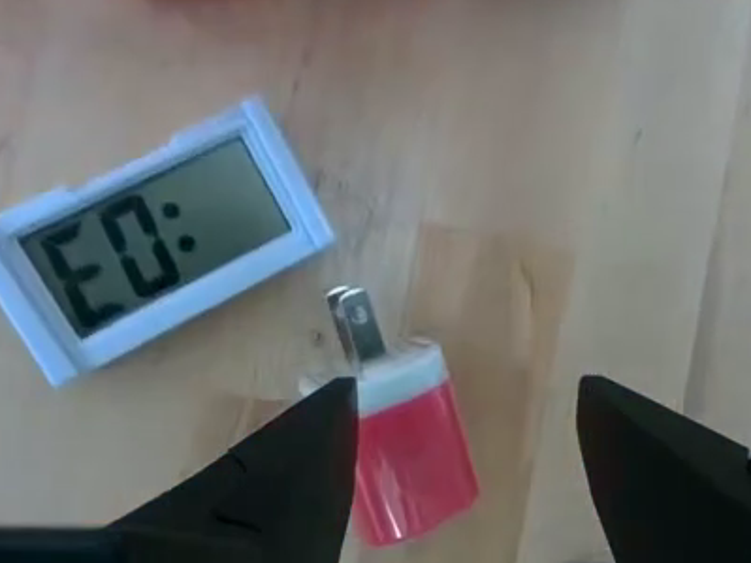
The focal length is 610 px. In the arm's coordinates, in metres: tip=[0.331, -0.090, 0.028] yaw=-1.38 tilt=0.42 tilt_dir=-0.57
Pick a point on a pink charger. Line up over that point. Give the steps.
Pink charger: pixel (411, 456)
Going straight down, the gripper lands at: (448, 383)
Error right in the image ≈ -0.008 m
Error up in the image ≈ -0.014 m
Image right, in the arm's axes = (cos(yaw), sin(yaw)) = (cos(-1.38), sin(-1.38)) = (0.190, -0.982)
Image up, in the arm's axes = (-sin(yaw), cos(yaw)) = (0.982, 0.190)
Move = error right × image right + error up × image up = -0.008 × (0.190, -0.982) + (-0.014) × (0.982, 0.190) = (-0.015, 0.005) m
New position = tip + move = (0.331, -0.090) + (-0.015, 0.005) = (0.316, -0.085) m
Distance to move = √((-0.015)² + 0.005²) = 0.016 m
Lined up before moving (within 0.02 m)? 0.016 < 0.02, so yes
